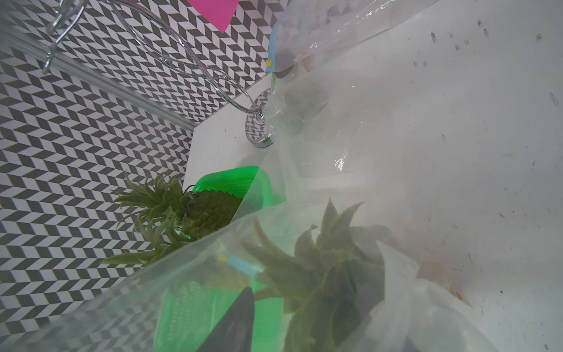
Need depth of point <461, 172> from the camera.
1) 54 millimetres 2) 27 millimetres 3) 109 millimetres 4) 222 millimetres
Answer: 4) 222 millimetres
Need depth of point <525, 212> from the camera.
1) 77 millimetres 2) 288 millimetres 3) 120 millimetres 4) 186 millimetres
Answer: 4) 186 millimetres
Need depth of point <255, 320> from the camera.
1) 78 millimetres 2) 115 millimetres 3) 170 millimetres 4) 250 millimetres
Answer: 4) 250 millimetres
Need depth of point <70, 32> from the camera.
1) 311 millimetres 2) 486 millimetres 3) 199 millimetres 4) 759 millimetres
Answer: 2) 486 millimetres
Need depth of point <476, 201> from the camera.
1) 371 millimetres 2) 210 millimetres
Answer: 2) 210 millimetres
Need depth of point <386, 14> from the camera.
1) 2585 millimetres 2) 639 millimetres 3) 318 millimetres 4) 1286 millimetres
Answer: 3) 318 millimetres
